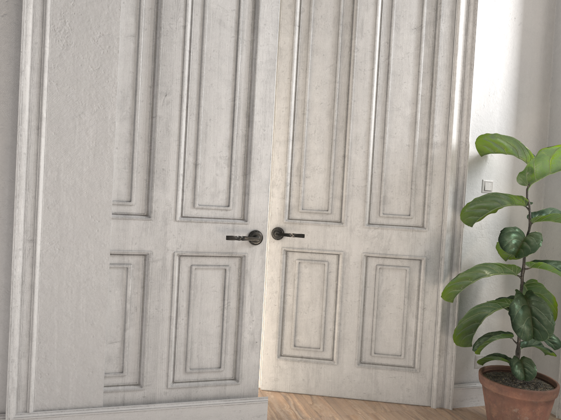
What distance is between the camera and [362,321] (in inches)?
117

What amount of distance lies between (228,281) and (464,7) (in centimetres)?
210

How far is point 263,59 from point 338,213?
1019 millimetres

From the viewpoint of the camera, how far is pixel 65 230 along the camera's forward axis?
228 cm

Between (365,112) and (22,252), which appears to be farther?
(365,112)

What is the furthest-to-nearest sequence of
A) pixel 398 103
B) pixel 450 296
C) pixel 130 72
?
pixel 398 103 > pixel 450 296 > pixel 130 72

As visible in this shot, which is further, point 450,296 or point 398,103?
point 398,103

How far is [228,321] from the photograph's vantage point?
2.57 m

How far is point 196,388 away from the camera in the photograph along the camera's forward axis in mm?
2515

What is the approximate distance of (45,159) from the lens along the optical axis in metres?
2.25

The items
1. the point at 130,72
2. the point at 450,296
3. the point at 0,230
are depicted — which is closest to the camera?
the point at 0,230

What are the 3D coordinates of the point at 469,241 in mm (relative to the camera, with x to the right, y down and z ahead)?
(1141, 165, 2936)

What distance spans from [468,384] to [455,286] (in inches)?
28.5

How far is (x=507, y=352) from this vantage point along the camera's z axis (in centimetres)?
305

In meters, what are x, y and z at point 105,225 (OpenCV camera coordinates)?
(-0.84, 0.05, 2.34)

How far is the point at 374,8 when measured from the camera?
9.55ft

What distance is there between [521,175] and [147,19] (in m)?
2.09

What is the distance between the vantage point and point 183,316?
2.50 meters

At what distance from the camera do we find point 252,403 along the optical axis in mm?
2556

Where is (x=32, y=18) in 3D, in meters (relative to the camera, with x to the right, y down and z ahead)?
(-1.12, -0.89, 2.20)

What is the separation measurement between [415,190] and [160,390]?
1.82 m

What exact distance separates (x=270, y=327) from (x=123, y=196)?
1.24 metres
